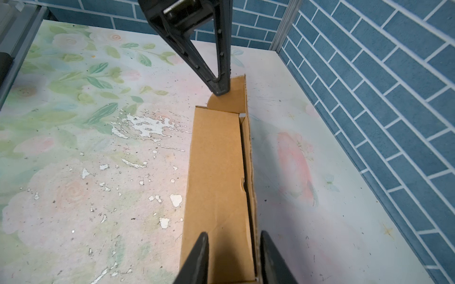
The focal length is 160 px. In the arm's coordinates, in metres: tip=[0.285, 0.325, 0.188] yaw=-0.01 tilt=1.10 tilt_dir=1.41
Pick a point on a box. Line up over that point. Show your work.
Box: at (220, 205)
Spot straight below the gripper: (222, 243)
Offset right in the picture ≈ -0.001 m
Offset up in the picture ≈ 0.024 m
Picture right, in the arm's axes = (cos(yaw), sin(yaw)) = (cos(-0.01), sin(-0.01)) = (1.000, -0.010)
Picture up, in the arm's axes = (-sin(yaw), cos(yaw)) = (0.010, 1.000)
Move = offset right × picture right + offset up × picture up = -0.001 × (1.000, -0.010) + 0.024 × (0.010, 1.000) = (-0.001, 0.024) m
Goal = tip + move = (0.285, 0.325) + (-0.001, 0.024) = (0.284, 0.349) m
Length of the move = √((-0.001)² + 0.024²) = 0.024 m
Lined up before the move (within 0.02 m)? 0.024 ≥ 0.02, so no
